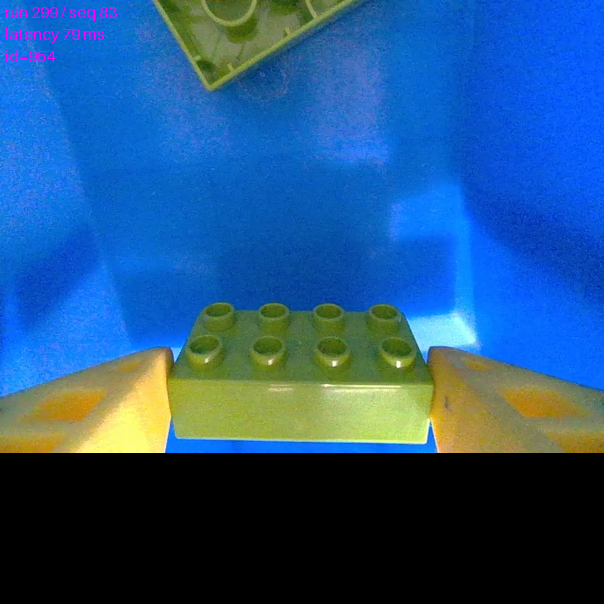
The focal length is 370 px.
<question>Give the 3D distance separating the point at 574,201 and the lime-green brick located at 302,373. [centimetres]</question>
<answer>7.1 cm</answer>
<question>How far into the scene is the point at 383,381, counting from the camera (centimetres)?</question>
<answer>8.2 cm</answer>
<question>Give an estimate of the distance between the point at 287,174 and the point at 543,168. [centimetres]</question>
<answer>7.2 cm</answer>
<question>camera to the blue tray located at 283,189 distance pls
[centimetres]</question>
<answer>12.4 cm</answer>
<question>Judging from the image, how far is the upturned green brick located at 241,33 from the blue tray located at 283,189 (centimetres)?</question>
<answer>4.8 cm</answer>
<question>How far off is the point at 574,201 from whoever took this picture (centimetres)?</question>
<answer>8.1 cm</answer>
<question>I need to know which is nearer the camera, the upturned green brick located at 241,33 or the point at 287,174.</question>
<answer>the upturned green brick located at 241,33</answer>
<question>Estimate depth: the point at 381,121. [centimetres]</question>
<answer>11.8 cm</answer>
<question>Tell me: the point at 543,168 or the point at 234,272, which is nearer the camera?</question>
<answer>the point at 543,168</answer>
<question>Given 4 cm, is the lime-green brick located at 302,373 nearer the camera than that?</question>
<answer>no</answer>
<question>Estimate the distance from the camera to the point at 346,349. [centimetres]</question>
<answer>8.5 cm</answer>
